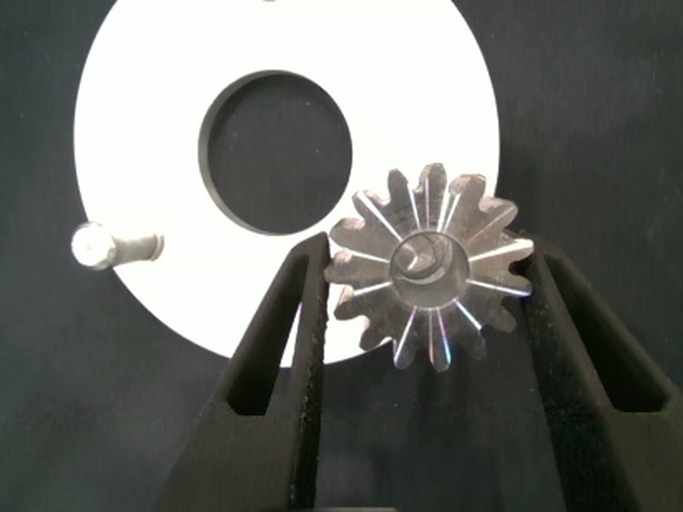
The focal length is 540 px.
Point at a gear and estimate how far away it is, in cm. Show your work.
Pixel: (421, 265)
Edge pixels: (423, 346), (438, 164)
Apparent size = √((438 − 423)² + (346 − 164)²) = 183 px
Actual size ≈ 3.7 cm
Distance from the camera = focal length × actual size / apparent size = 540 × 3.7 / 183 = 10.9 cm
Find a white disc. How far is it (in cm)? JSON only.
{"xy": [369, 34], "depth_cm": 15.8}
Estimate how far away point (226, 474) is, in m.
0.07
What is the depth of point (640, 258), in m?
0.16
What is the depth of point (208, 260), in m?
0.18
